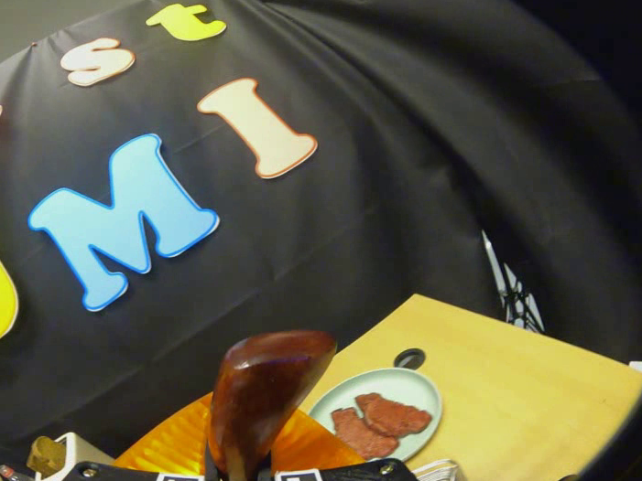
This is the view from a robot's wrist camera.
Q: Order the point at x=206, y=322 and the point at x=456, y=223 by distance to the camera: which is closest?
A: the point at x=206, y=322
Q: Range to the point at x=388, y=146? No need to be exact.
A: 716 millimetres
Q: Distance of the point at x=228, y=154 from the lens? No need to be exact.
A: 597 millimetres
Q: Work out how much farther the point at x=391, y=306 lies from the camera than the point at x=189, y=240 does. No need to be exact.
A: 159 millimetres
